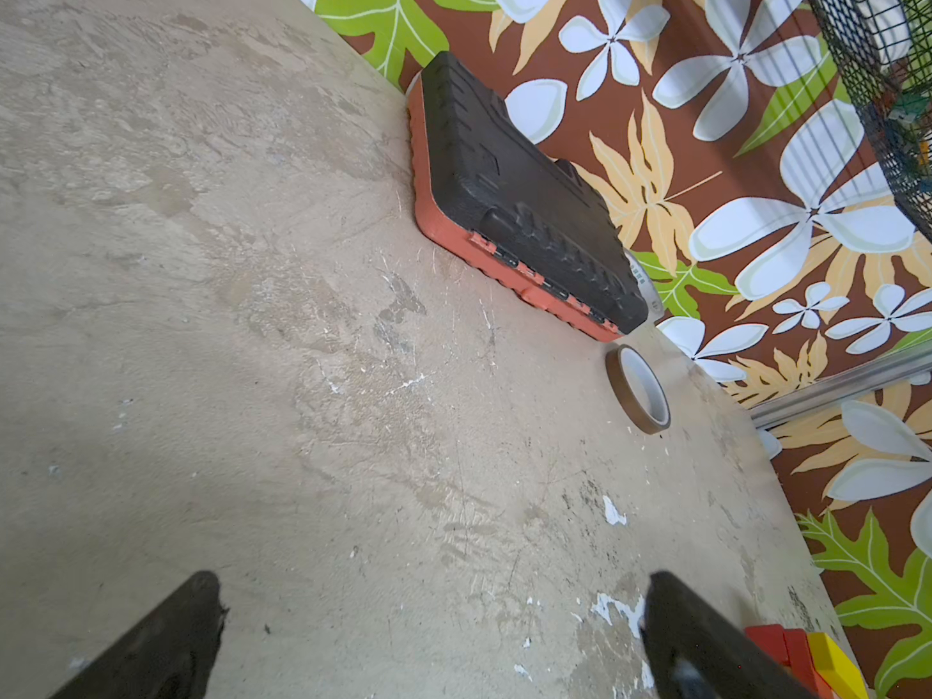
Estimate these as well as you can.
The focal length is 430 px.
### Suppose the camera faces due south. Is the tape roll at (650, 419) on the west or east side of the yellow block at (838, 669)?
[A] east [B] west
A

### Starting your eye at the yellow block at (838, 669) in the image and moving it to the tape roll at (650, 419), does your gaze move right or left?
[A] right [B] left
B

